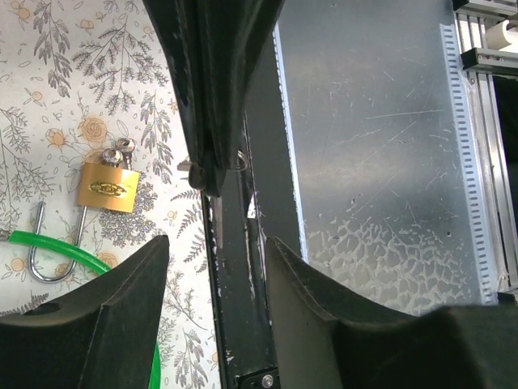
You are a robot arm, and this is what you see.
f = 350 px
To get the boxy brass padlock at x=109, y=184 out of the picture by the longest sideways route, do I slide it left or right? right
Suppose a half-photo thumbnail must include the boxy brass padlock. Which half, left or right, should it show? left
